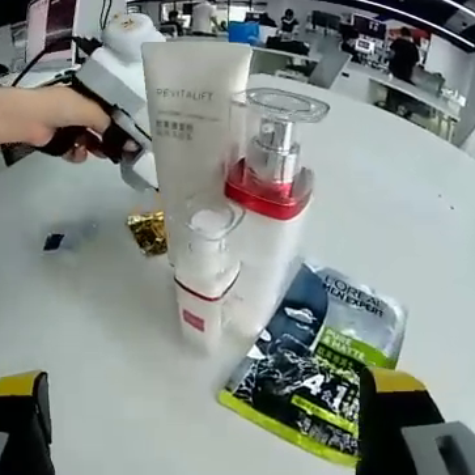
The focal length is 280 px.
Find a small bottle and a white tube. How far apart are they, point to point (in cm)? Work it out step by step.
Small bottle: pixel (206, 271), depth ~ 12.4 cm
White tube: pixel (191, 77), depth ~ 11.0 cm
Offset across the image ~ 9.0 cm
Depth offset = 12.4 - 11.0 = 1.4 cm
Distance = sqrt(offset across the image**2 + depth offset**2) = sqrt(9.0**2 + 1.4**2) = 9.1 cm
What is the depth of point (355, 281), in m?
0.236
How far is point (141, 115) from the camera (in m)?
0.203
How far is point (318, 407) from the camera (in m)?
0.158
